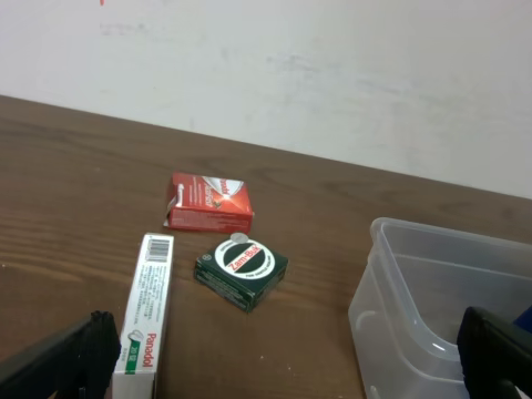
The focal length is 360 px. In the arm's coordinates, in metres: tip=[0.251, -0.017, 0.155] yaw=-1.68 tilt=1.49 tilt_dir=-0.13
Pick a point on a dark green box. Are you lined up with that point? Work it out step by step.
Dark green box: pixel (241, 269)
Going straight down, the gripper lands: below the image
Gap right in the image ≈ 0.002 m
Gap up in the image ≈ 0.178 m
Image right, in the arm's axes = (cos(yaw), sin(yaw)) = (cos(-1.68), sin(-1.68)) = (-0.109, -0.994)
Image up, in the arm's axes = (-sin(yaw), cos(yaw)) = (0.994, -0.109)
Move = gap right · image right + gap up · image up = 0.002 · (-0.109, -0.994) + 0.178 · (0.994, -0.109) = (0.177, -0.021) m
Goal = tip + move = (0.251, -0.017) + (0.177, -0.021) = (0.428, -0.038) m
Distance to move = √(0.177² + (-0.021)²) = 0.178 m
Lined up (within 0.02 m)? 0.178 ≥ 0.02, so no
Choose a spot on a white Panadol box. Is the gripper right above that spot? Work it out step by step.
White Panadol box: pixel (145, 316)
Going straight down, the gripper lands: below the image
Gap right in the image ≈ -0.055 m
Gap up in the image ≈ 0.092 m
Image right, in the arm's axes = (cos(yaw), sin(yaw)) = (cos(-1.68), sin(-1.68)) = (-0.109, -0.994)
Image up, in the arm's axes = (-sin(yaw), cos(yaw)) = (0.994, -0.109)
Move = gap right · image right + gap up · image up = -0.055 · (-0.109, -0.994) + 0.092 · (0.994, -0.109) = (0.097, 0.045) m
Goal = tip + move = (0.251, -0.017) + (0.097, 0.045) = (0.348, 0.028) m
Distance to move = √(0.097² + 0.045²) = 0.107 m
Lined up (within 0.02 m)? 0.107 ≥ 0.02, so no
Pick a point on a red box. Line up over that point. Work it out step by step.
Red box: pixel (208, 201)
Going straight down, the gripper lands: below the image
Gap right in the image ≈ -0.043 m
Gap up in the image ≈ 0.266 m
Image right, in the arm's axes = (cos(yaw), sin(yaw)) = (cos(-1.68), sin(-1.68)) = (-0.109, -0.994)
Image up, in the arm's axes = (-sin(yaw), cos(yaw)) = (0.994, -0.109)
Move = gap right · image right + gap up · image up = -0.043 · (-0.109, -0.994) + 0.266 · (0.994, -0.109) = (0.269, 0.014) m
Goal = tip + move = (0.251, -0.017) + (0.269, 0.014) = (0.520, -0.003) m
Distance to move = √(0.269² + 0.014²) = 0.269 m
Lined up before the move (within 0.02 m)? 0.269 ≥ 0.02, so no
